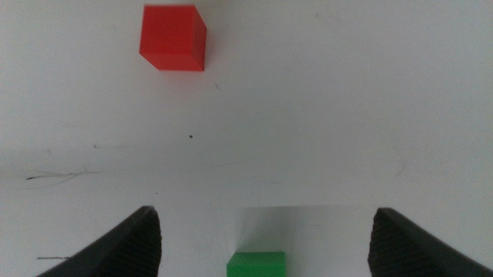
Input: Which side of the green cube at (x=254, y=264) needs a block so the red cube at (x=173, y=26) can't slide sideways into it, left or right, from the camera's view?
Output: Left.
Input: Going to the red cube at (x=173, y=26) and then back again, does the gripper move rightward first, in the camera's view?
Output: No.
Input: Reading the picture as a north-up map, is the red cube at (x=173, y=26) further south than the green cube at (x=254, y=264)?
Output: No.
